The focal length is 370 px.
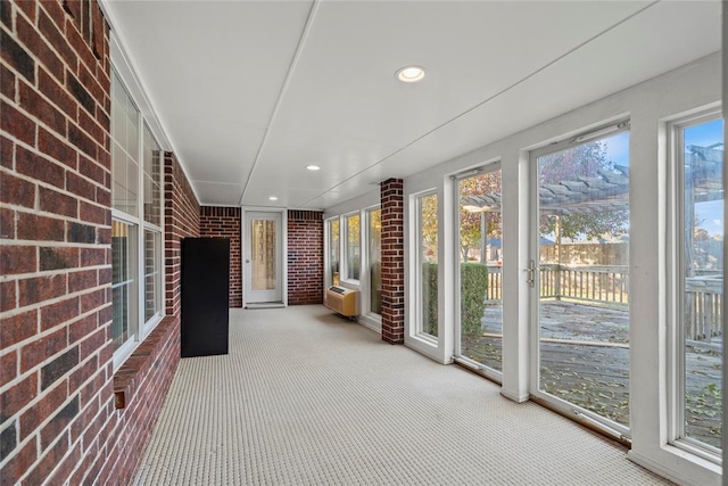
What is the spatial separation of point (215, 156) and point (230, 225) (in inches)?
167

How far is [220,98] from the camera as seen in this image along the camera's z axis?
220 centimetres

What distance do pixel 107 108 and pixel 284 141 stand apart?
1642mm

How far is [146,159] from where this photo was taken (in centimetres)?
272

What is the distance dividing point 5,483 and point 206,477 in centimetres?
139

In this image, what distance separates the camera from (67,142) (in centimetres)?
111

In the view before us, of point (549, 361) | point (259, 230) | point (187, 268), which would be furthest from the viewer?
point (259, 230)

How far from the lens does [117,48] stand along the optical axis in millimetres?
1636

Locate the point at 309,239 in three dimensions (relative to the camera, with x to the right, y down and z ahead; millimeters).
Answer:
(-1188, -75, 8102)

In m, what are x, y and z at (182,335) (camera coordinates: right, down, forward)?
(-2.02, 1.02, 4.09)

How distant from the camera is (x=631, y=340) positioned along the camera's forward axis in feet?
7.04

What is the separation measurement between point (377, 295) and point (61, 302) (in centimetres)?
501

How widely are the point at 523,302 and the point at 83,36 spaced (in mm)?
3020

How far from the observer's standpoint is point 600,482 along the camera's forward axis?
75.8 inches

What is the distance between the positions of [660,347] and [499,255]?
4.75 ft

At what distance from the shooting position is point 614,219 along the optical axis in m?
2.38

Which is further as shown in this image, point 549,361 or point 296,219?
point 296,219

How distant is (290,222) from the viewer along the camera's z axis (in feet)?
26.0

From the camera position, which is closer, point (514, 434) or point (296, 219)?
point (514, 434)

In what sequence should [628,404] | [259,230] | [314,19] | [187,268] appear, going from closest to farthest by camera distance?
[314,19], [628,404], [187,268], [259,230]

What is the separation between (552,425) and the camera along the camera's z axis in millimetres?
2543

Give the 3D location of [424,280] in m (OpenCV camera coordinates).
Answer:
(0.75, 0.46, 4.54)

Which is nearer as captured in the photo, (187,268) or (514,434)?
(514,434)
